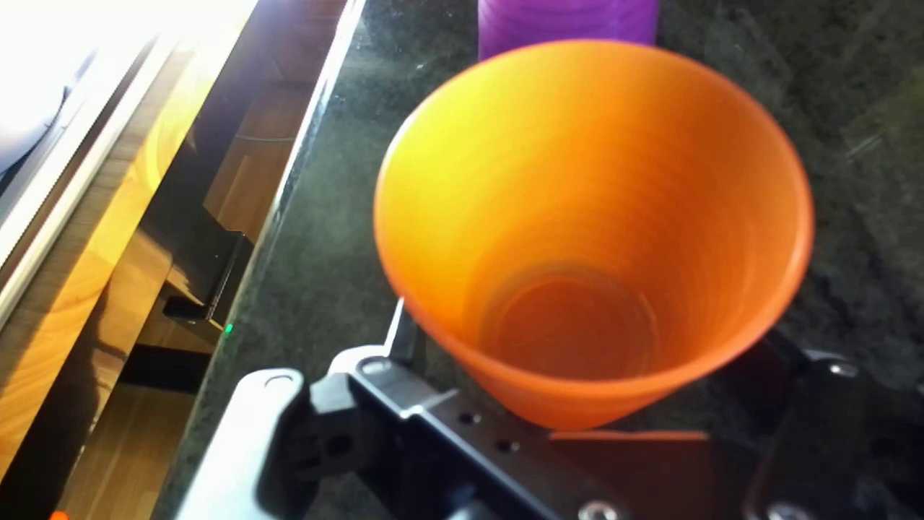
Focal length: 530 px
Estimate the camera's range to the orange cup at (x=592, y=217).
0.157 meters
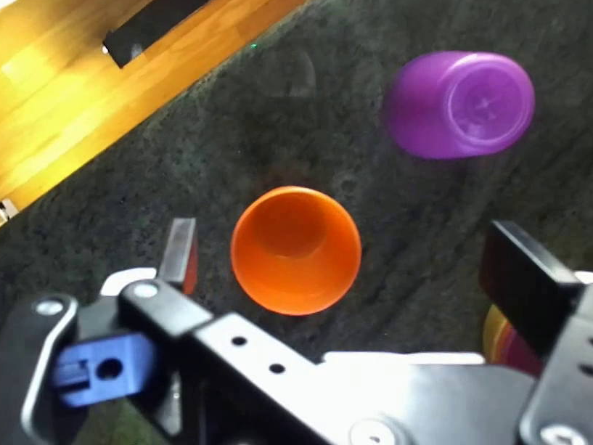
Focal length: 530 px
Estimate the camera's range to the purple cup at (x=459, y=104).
0.301 meters
